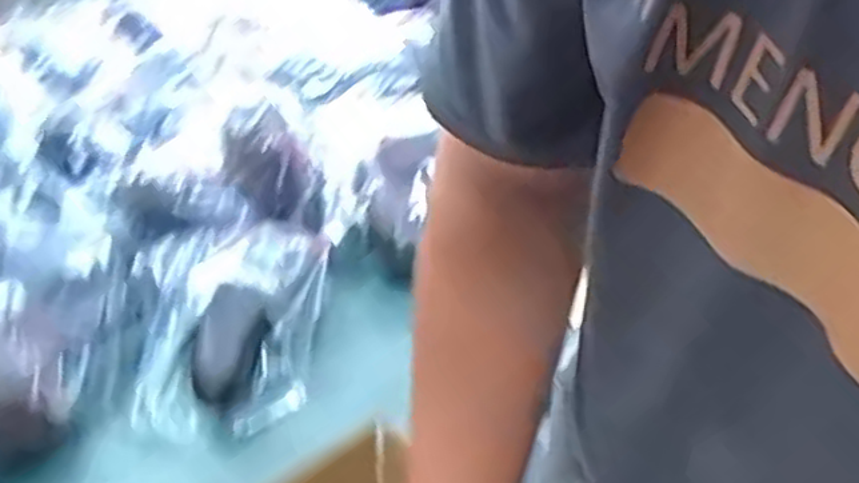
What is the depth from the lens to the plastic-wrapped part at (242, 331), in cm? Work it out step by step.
Opposite edges: (272, 221), (235, 438)
Real size across the line of sight ≈ 24.1 cm
Size in pixels = √((272 − 235)² + (438 − 221)²) = 220 px
Focal length ≈ 840 px
Depth = focal length × real size ÷ size in pixels = 840 × 24.1 ÷ 220 = 92.0 cm
